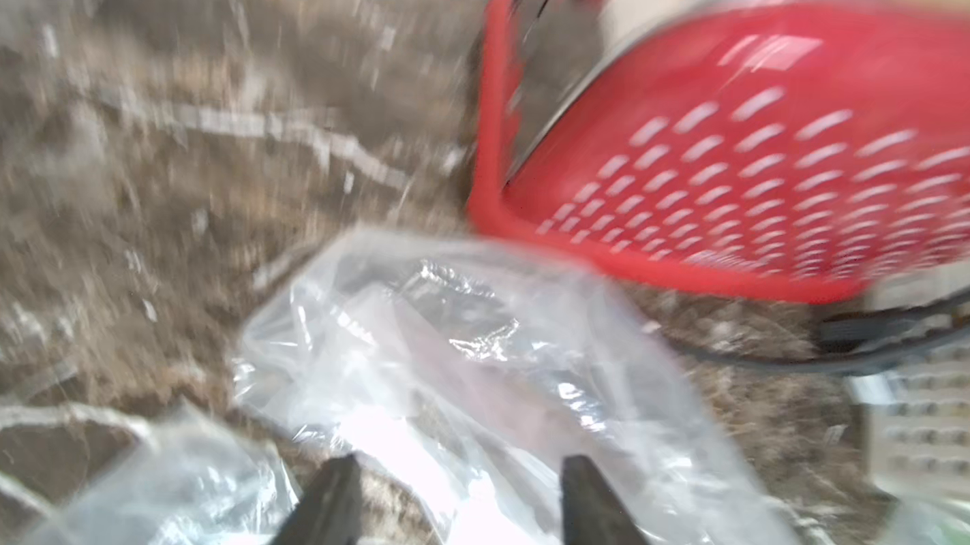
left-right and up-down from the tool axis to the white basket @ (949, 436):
Right 265 mm and down 118 mm
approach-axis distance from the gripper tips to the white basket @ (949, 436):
108 mm
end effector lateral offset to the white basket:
Right 265 mm
